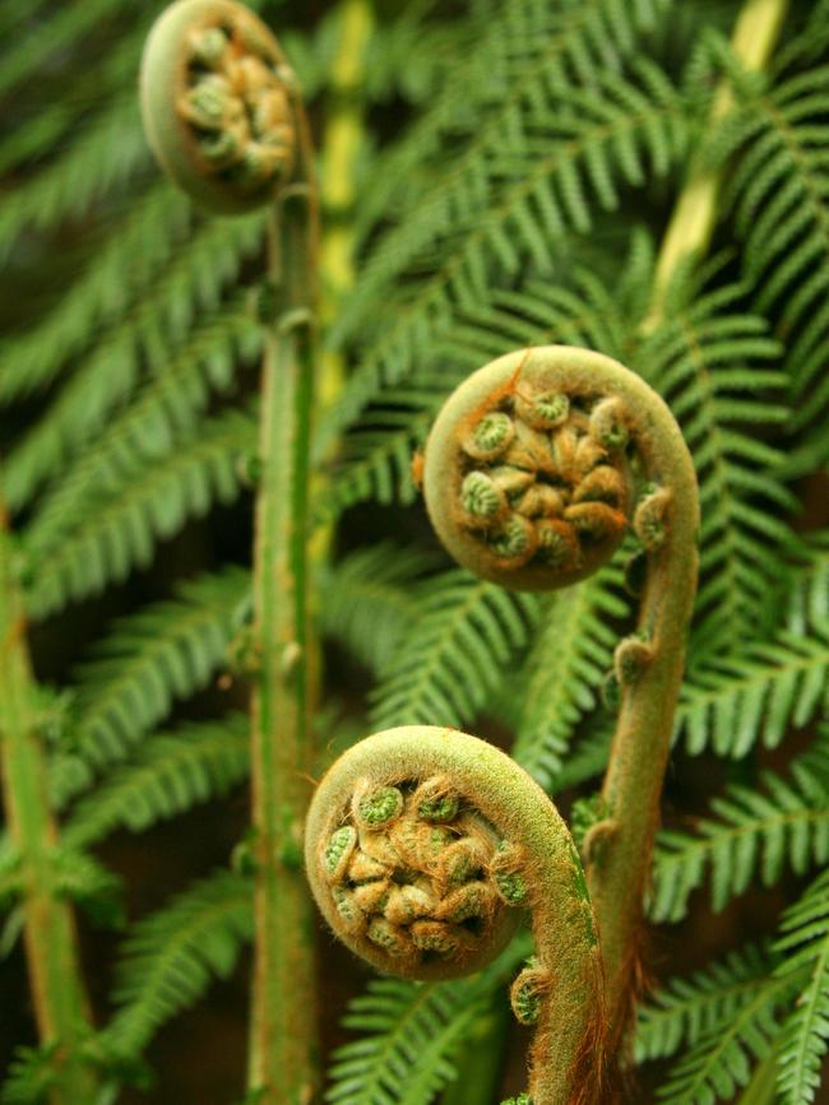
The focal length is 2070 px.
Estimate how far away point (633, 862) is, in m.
0.505
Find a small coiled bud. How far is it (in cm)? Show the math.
Location: (529, 992)
Endpoints: (520, 1024), (537, 961)
Span in the image = √((537 − 520)² + (1024 − 961)²) = 65 px
Physical span ≈ 1.5 cm
Distance from the camera = focal length × physical span ÷ span in the image = 2070 × 1.5 ÷ 65 = 47.8 cm
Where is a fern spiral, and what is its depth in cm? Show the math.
Location: (561, 524)
Endpoints: (541, 351), (623, 1029)
Span in the image = √((623 − 541)² + (1029 − 351)²) = 683 px
Physical span ≈ 16.5 cm
Distance from the camera = focal length × physical span ÷ span in the image = 2070 × 16.5 ÷ 683 = 50.0 cm
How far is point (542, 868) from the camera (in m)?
0.466
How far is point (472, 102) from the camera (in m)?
0.745
